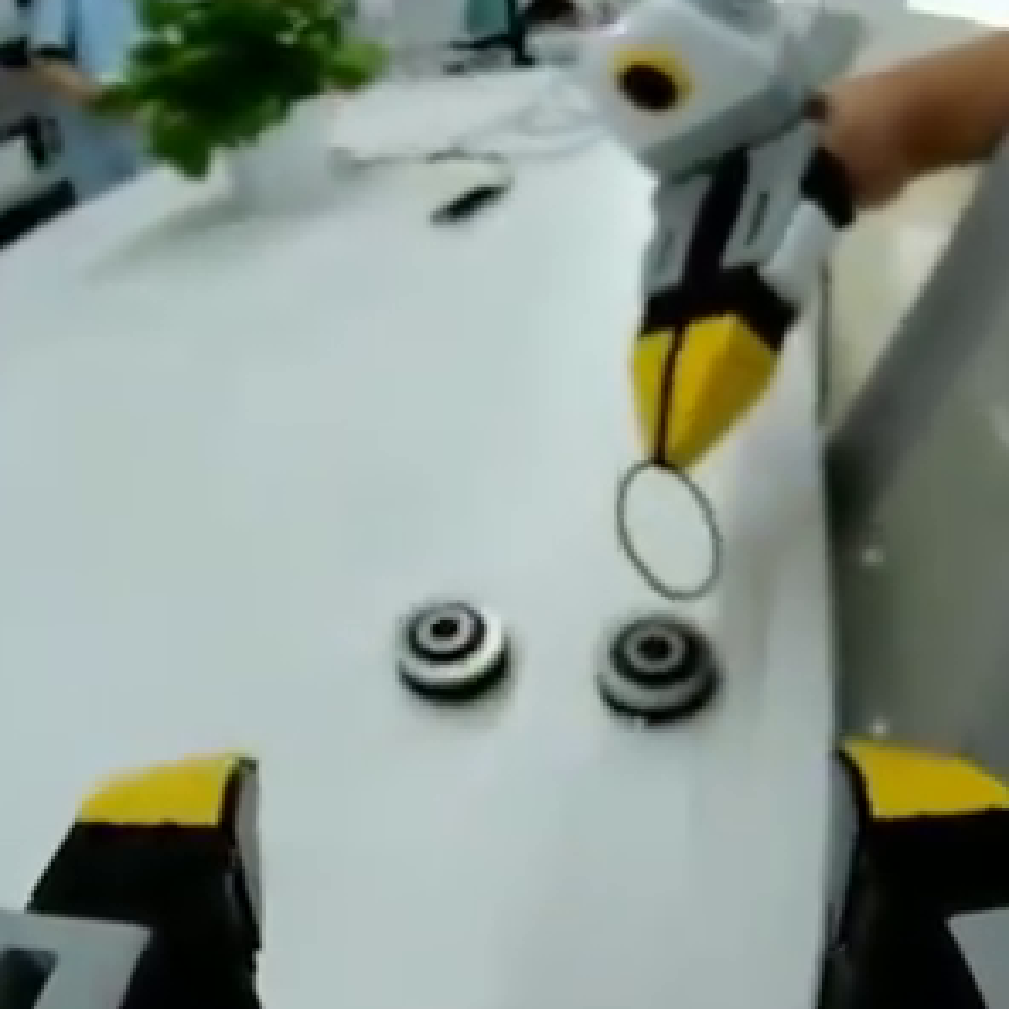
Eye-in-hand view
Prompt: Left or right: which way does the plant travel to reach the small metal wheel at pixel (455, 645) in this shot?
Response: right

Prompt: If the fingers spread to 6 centimeters, is the small metal wheel too wide for them?
Response: no

Prompt: does moving the plant to the small metal wheel mean bringing it closer to the camera or farther from the camera?
Response: closer

Prompt: To bring the plant over to the small metal wheel, does the robot need to move it down or up in the image?
Response: down

